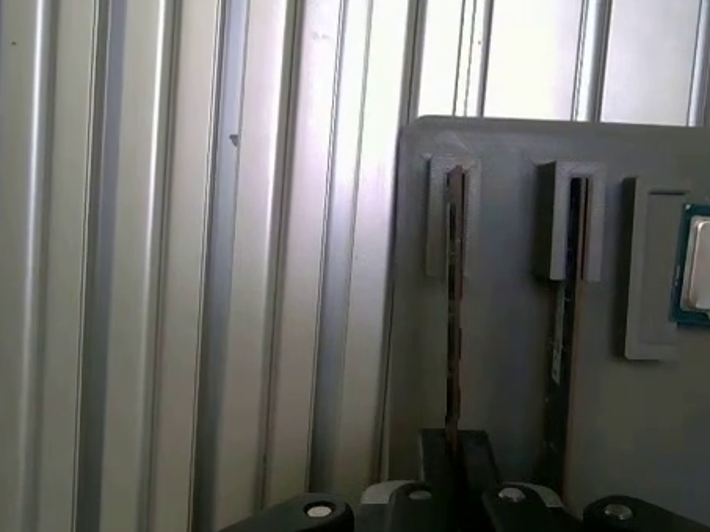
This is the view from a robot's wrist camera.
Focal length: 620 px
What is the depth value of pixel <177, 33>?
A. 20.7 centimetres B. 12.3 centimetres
A
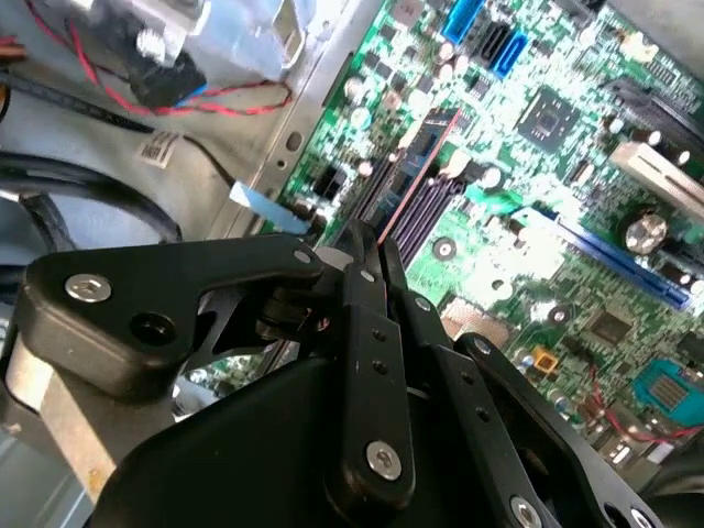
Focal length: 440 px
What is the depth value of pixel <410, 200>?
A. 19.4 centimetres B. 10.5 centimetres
A
